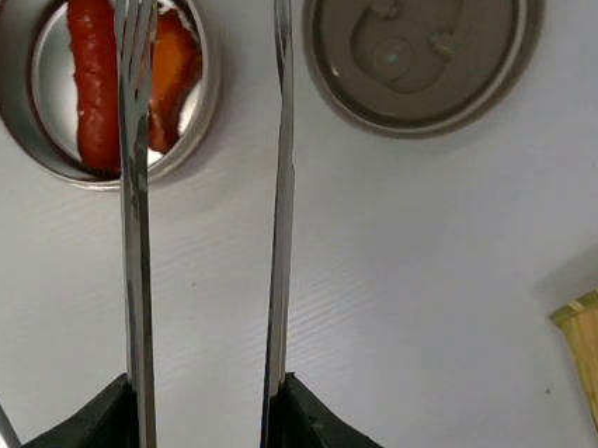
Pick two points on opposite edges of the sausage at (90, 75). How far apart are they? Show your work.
Physical span ≈ 2.2 cm
Opposite edges: (75, 77), (117, 74)
Span in the image = √((117 − 75)² + (77 − 74)²) = 42 px
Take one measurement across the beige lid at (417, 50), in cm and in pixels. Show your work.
Physical span ≈ 11.2 cm
Opposite edges: (306, 50), (531, 50)
Span in the image = 531 − 306 = 225 px
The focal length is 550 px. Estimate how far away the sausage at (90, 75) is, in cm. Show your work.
Depth = focal length × physical span ÷ span in the image = 550 × 2.2 ÷ 42 = 28.8 cm
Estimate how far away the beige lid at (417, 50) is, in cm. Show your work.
Depth = focal length × physical span ÷ span in the image = 550 × 11.2 ÷ 225 = 27.4 cm
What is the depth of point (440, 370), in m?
0.329
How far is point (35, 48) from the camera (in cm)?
29.4
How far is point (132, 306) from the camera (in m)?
0.338
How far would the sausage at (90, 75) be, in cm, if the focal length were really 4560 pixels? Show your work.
Depth = focal length × physical span ÷ span in the image = 4560 × 2.2 ÷ 42 = 238.9 cm
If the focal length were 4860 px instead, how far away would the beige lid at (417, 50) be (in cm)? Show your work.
Depth = focal length × physical span ÷ span in the image = 4860 × 11.2 ÷ 225 = 241.9 cm
